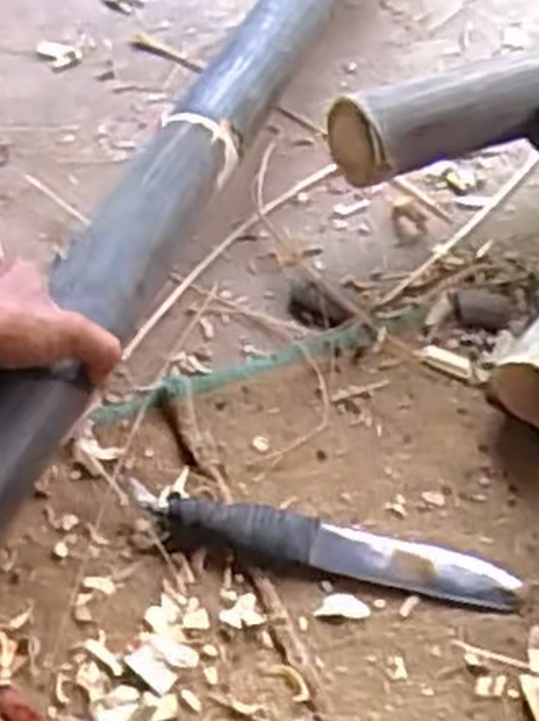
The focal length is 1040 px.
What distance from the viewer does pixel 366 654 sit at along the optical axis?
0.706m

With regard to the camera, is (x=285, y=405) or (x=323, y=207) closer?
(x=285, y=405)

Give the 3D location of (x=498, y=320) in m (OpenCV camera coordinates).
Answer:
(0.187, -0.034, 0.864)

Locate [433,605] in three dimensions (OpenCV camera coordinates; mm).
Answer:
(111, 165, 728)

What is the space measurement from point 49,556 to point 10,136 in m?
0.390

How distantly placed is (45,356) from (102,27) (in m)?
0.504

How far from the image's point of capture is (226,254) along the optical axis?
2.843 ft

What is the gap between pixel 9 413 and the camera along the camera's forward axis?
0.614m

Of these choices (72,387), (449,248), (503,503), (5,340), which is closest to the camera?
(5,340)

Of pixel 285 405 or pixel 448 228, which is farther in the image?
pixel 448 228

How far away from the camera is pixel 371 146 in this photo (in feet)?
2.653

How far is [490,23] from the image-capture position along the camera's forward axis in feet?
3.498

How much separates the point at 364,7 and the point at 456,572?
0.592 meters

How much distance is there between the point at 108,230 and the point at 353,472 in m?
0.252

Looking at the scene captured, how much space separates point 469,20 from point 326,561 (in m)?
0.611

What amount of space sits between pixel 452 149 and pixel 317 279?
150 mm

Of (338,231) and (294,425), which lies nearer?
(294,425)

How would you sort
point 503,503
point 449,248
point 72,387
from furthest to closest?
point 449,248
point 503,503
point 72,387

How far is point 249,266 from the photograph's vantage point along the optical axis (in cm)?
86.5

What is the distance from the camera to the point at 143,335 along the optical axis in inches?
32.04

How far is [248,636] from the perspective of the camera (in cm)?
69.9

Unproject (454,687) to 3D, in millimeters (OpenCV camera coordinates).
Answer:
(120, 212, 704)

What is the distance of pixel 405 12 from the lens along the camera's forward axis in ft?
3.428
